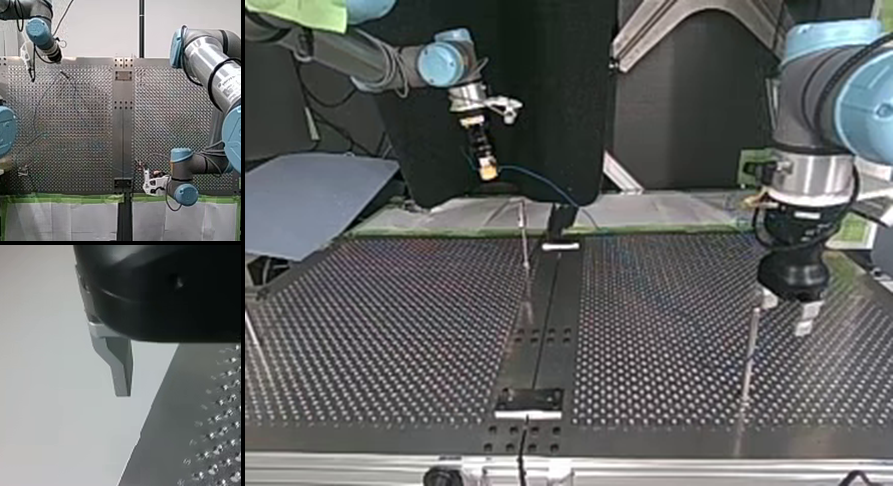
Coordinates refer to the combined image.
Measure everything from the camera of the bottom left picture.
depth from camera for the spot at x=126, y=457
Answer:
~32.9 cm.
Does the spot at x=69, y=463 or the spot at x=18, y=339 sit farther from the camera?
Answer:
The spot at x=18, y=339.
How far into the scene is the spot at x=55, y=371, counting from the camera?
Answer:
~41.4 cm.
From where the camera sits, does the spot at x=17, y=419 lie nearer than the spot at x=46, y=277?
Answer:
Yes.
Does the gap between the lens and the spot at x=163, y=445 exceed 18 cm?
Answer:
Yes.
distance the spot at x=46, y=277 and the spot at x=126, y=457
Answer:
~32.4 cm.
